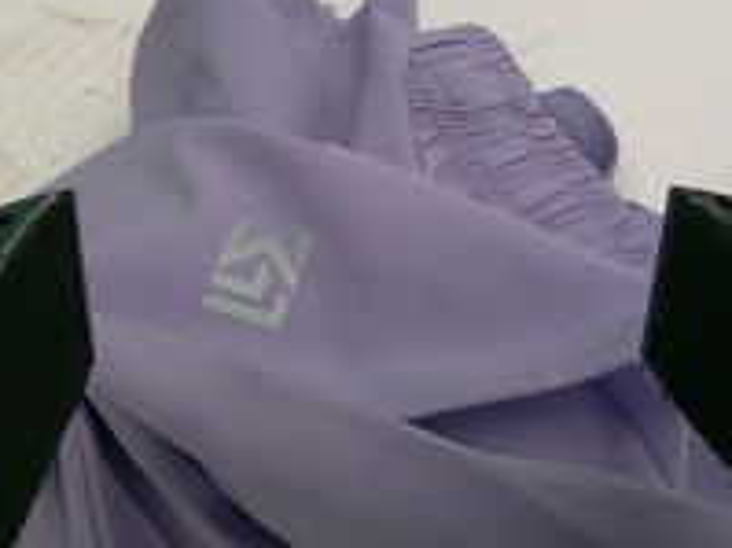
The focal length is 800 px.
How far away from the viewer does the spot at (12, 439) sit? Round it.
8 centimeters
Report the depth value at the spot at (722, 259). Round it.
9 centimeters
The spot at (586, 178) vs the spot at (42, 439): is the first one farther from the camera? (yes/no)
yes
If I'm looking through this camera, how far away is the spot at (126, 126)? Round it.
26 centimeters
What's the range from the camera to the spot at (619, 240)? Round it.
21 centimeters
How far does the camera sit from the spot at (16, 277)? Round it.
8 centimeters
